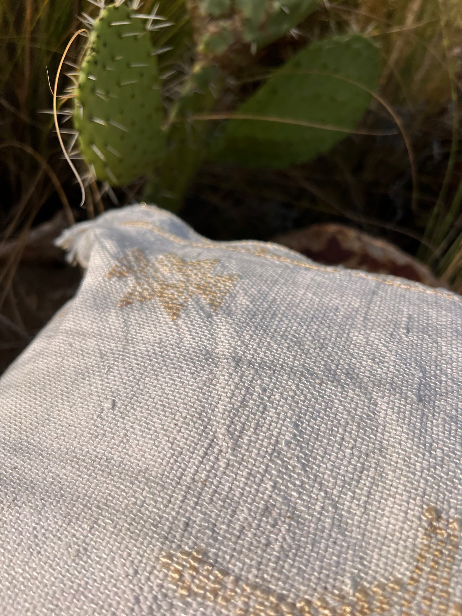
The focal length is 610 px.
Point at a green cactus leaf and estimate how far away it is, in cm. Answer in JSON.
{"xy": [303, 105], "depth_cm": 41.6}
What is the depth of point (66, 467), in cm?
25.4
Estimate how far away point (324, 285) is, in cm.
30.2
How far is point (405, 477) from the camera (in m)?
0.238
